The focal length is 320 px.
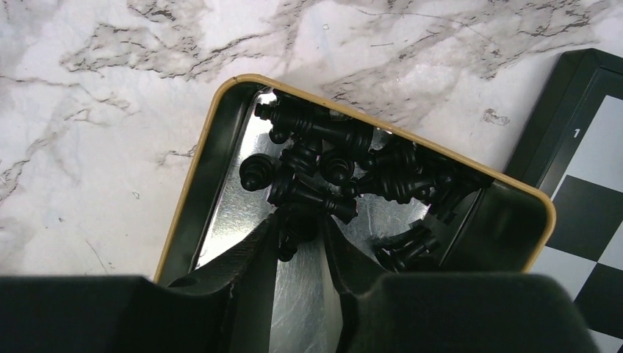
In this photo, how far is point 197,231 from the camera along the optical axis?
145mm

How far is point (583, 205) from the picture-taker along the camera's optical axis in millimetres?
133

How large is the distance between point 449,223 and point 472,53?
0.242 ft

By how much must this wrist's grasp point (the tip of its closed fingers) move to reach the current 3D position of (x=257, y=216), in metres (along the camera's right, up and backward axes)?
(-0.020, 0.001, -0.006)

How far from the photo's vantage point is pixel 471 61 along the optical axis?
0.136 meters

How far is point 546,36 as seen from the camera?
132 mm

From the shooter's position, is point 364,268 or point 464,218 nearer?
point 364,268

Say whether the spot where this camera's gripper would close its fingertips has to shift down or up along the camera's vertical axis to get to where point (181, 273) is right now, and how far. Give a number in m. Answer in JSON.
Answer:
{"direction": "down", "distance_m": 0.024}

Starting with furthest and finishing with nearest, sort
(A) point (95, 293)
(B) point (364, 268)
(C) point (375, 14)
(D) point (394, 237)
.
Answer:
(D) point (394, 237) > (C) point (375, 14) > (B) point (364, 268) > (A) point (95, 293)

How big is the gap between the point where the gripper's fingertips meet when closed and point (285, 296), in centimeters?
4.5

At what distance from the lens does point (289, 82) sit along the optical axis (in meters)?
0.141

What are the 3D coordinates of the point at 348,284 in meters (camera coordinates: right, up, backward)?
(0.007, -0.023, -0.070)

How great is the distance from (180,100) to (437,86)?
11.5cm

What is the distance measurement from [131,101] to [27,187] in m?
0.072

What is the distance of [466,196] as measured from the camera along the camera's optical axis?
0.484ft

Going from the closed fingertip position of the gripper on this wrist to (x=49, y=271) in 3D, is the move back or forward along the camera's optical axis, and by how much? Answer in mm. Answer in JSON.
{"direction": "forward", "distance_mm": 19}

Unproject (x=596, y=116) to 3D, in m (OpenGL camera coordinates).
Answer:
(0.111, 0.025, -0.124)

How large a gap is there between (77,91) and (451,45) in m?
0.168

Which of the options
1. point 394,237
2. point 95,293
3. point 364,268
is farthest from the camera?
point 394,237

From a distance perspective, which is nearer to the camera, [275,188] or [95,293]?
[95,293]

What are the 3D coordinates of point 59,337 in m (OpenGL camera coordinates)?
(-0.024, -0.015, -0.030)

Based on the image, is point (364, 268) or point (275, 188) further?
point (275, 188)

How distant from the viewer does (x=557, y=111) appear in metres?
0.125

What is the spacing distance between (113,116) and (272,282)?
10.6 centimetres

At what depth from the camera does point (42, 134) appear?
15.0 cm

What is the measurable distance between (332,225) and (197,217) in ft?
0.184

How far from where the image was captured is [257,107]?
0.421ft
